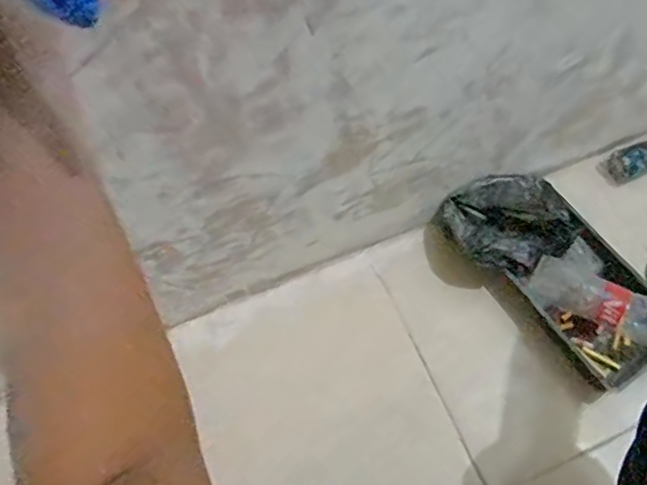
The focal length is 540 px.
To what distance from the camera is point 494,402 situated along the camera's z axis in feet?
2.476

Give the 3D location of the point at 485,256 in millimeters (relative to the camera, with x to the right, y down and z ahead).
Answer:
(230, 21, 744)

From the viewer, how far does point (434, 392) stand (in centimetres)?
75.1

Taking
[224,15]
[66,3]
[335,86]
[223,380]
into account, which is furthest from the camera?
[223,380]

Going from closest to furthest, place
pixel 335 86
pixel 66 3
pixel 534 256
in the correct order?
1. pixel 66 3
2. pixel 335 86
3. pixel 534 256

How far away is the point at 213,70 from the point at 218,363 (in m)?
0.478

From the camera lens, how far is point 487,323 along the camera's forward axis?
0.804 metres

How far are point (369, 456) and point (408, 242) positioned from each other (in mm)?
334

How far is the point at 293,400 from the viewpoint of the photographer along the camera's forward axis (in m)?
0.842

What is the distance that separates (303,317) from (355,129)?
33.9 centimetres

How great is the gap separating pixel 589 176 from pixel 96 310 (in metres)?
0.803

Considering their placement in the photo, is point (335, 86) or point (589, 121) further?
point (589, 121)

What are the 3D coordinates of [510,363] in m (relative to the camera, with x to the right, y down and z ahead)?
(0.283, 0.184, 0.782)

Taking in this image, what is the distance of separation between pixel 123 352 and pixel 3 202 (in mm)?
100

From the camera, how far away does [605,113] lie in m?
0.788

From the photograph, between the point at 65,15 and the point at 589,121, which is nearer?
the point at 65,15

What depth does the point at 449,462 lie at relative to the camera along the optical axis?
0.709 metres

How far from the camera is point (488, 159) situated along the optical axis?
77.2 centimetres

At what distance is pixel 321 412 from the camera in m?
0.838

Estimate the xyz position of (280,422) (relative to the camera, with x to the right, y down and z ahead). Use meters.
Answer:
(-0.065, 0.279, 0.832)

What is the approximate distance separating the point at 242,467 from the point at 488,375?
1.277 feet

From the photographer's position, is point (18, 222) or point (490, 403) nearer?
point (18, 222)

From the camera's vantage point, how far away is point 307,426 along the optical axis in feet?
2.730
